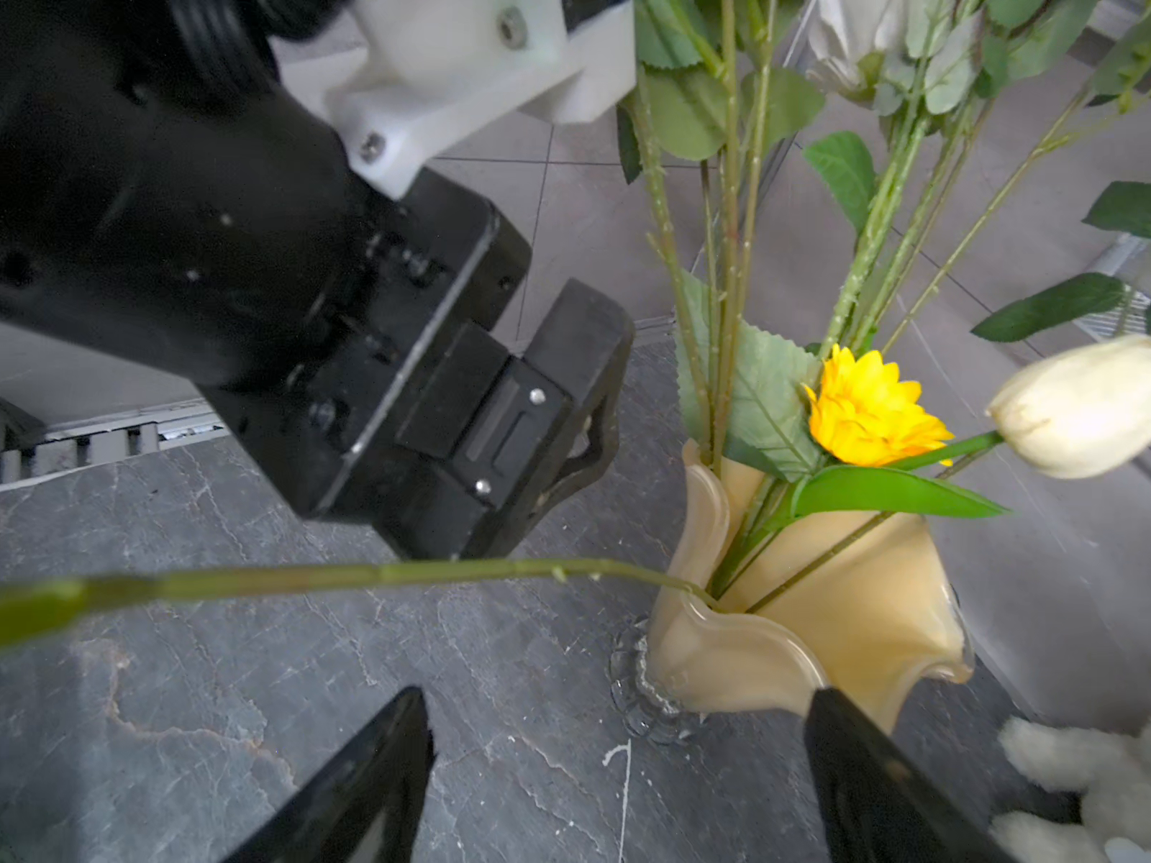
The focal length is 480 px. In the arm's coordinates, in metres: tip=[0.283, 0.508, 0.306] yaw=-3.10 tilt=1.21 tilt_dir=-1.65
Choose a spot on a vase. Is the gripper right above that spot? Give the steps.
Vase: pixel (861, 619)
Spot straight below the gripper: (485, 833)
Error right in the picture ≈ 0.155 m
Error up in the picture ≈ 0.075 m
Picture right, in the arm's axes = (cos(yaw), sin(yaw)) = (cos(-3.10), sin(-3.10)) = (-0.999, -0.042)
Picture up, in the arm's axes = (-sin(yaw), cos(yaw)) = (0.042, -0.999)
Move = error right × picture right + error up × picture up = 0.155 × (-0.999, -0.042) + 0.075 × (0.042, -0.999) = (-0.152, -0.081) m
Goal = tip + move = (0.283, 0.508) + (-0.152, -0.081) = (0.131, 0.427) m
Distance to move = √((-0.152)² + (-0.081)²) = 0.172 m
Lined up (within 0.02 m)? 0.172 ≥ 0.02, so no
